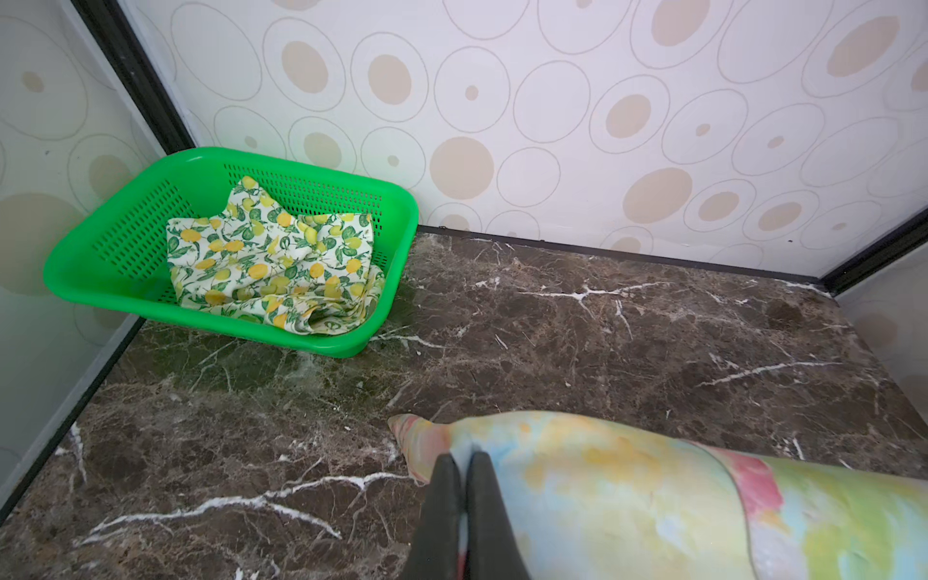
**Question:** How far does the cloth @ (268, 267) lie from the point of view of this shot?
a) 75.7 centimetres
b) 44.3 centimetres
**Answer:** b) 44.3 centimetres

**Question:** Test: the green basket width greater than 20 centimetres?
a) No
b) Yes
**Answer:** b) Yes

**Question:** Tell me how far into the scene the green basket sits, measured from the camera.
a) 4.4 centimetres
b) 18.9 centimetres
c) 39.2 centimetres
d) 9.1 centimetres
**Answer:** c) 39.2 centimetres

